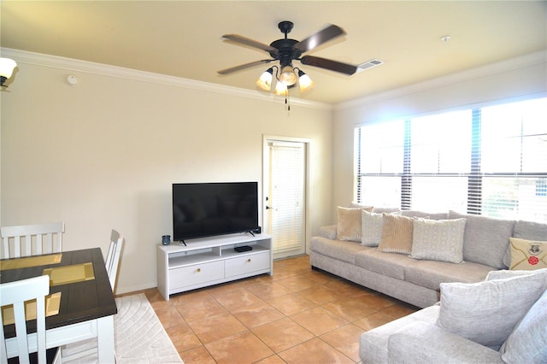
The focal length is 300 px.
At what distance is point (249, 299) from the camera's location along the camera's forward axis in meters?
3.56

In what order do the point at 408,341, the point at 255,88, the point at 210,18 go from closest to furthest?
the point at 408,341 < the point at 210,18 < the point at 255,88

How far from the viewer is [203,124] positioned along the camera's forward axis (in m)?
4.24

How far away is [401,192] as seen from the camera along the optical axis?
463 centimetres

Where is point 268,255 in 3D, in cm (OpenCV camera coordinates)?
(-7, 109, 436)

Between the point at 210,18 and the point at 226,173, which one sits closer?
the point at 210,18

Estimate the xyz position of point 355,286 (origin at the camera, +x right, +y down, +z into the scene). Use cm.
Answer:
(109, 138, 393)

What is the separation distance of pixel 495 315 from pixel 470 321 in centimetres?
12

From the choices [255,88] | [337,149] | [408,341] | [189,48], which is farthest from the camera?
[337,149]

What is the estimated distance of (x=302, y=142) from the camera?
17.5ft

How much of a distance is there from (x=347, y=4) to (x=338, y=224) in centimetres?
302

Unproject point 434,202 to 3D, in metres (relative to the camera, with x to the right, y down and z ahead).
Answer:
(2.28, 0.28, 4.21)

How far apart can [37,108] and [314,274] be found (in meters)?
4.01

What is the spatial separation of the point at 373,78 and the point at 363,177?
1.80 m

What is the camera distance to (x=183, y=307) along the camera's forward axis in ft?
11.0

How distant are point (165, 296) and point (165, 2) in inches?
120

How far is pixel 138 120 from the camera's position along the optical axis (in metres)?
3.75

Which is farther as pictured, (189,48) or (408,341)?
(189,48)

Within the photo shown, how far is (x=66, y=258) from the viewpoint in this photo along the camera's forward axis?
2.38 metres

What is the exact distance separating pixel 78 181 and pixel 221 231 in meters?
1.82

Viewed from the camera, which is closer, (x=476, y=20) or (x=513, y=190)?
(x=476, y=20)

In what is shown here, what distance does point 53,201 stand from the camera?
3285 millimetres

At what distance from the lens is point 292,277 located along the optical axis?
4.31 m
